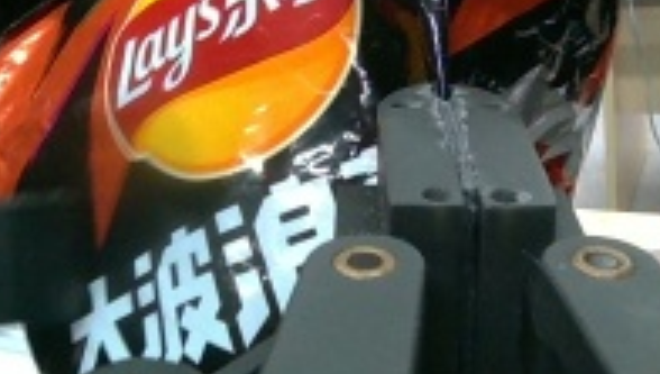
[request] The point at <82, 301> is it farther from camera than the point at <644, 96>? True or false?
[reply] false
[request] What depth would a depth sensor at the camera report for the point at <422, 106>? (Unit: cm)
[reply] 10.7 centimetres
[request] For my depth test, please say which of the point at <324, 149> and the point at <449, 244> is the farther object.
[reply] the point at <324, 149>
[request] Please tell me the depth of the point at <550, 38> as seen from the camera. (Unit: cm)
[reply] 11.3 centimetres
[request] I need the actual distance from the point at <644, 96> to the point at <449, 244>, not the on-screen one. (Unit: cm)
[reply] 159.1 centimetres
